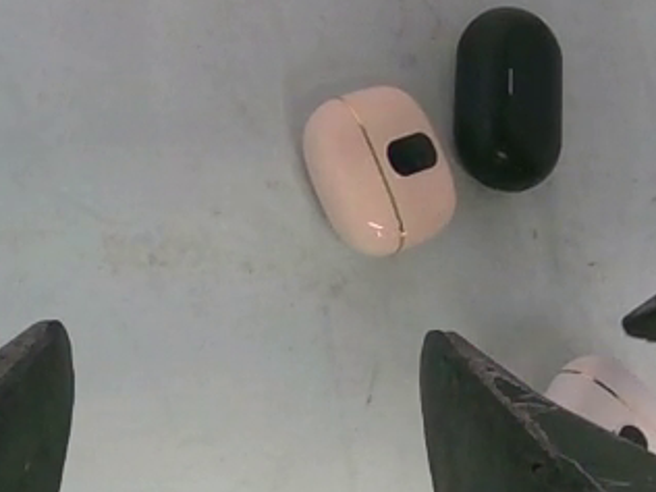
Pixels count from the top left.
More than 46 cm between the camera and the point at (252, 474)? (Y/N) N
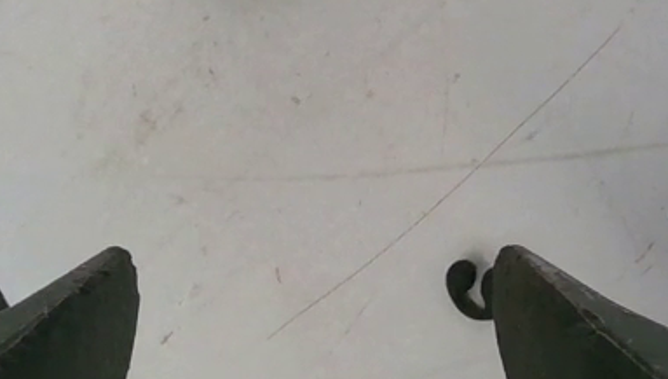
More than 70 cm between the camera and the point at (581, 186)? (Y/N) N
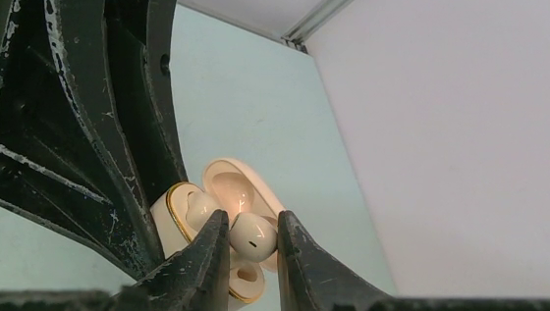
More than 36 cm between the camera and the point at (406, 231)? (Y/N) Y
